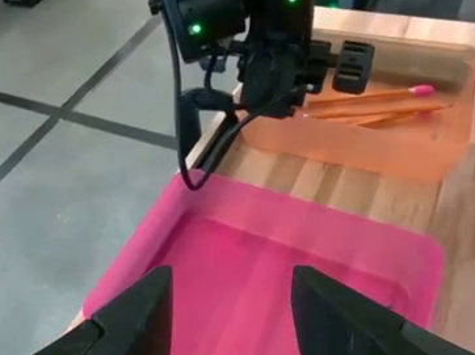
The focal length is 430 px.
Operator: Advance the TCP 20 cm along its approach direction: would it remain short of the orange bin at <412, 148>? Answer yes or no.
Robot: Yes.
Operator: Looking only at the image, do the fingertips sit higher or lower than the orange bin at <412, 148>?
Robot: Lower.
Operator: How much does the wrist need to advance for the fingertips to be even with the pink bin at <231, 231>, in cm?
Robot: 33.5 cm.
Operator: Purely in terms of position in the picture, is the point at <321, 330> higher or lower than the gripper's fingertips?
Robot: Lower.
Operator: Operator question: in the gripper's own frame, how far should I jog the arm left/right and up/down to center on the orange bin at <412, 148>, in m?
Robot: Right by 0.212 m / down by 0.032 m.
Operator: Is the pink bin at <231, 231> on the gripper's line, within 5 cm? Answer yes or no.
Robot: No.
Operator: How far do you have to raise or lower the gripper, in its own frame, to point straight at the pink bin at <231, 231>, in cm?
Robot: Down by 12.2 cm.
